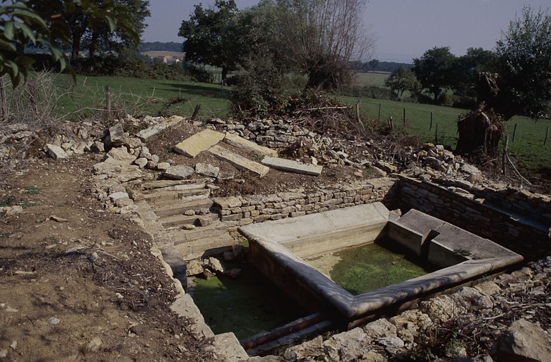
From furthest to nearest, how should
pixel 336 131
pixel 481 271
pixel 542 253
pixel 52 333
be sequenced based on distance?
pixel 336 131
pixel 542 253
pixel 481 271
pixel 52 333

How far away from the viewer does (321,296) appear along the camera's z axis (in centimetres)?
467

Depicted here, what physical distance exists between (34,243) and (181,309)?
1.86m

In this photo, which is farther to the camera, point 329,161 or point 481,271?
point 329,161

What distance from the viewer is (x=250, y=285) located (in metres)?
5.80

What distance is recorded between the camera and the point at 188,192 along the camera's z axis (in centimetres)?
725

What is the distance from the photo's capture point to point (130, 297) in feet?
11.8

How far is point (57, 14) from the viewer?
2.06 meters

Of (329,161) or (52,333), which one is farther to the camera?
(329,161)

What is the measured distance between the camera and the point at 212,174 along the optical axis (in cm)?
786

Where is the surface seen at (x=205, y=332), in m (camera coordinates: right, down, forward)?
(-0.64, 1.38, 3.44)

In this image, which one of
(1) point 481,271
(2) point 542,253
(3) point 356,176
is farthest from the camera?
(3) point 356,176

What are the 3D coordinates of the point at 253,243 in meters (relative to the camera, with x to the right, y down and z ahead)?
(-0.34, 0.98, 5.90)

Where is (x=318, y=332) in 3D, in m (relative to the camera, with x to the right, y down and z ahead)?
(0.48, 1.69, 4.25)

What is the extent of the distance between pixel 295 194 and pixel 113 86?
18846 millimetres

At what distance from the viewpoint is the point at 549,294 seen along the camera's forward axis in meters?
4.14

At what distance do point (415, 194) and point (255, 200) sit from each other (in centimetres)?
387

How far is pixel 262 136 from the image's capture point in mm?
9906

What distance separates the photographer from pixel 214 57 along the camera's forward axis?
1351 inches

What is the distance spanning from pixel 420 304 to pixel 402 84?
3730 centimetres

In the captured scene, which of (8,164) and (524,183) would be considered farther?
(524,183)

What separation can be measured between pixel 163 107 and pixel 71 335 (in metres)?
8.53

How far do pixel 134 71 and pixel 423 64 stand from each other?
107 feet
